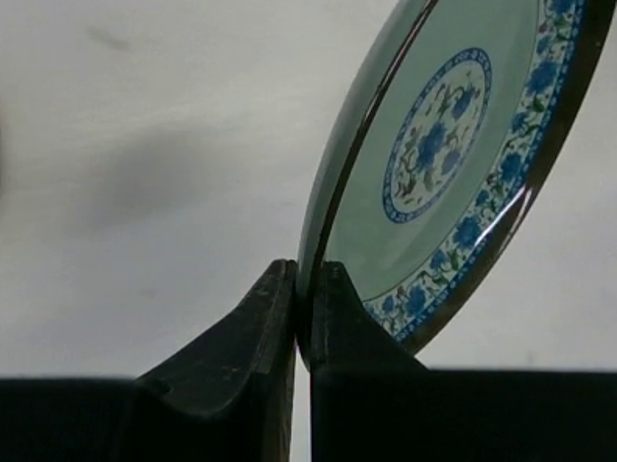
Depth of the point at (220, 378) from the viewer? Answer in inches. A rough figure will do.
approximately 3 in
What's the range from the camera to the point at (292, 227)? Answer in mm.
approximately 359 mm
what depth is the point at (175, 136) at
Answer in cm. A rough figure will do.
approximately 33 cm
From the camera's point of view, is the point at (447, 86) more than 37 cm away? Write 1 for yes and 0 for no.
0
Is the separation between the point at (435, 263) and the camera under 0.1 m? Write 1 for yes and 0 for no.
0
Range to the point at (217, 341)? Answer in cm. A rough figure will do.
approximately 9 cm
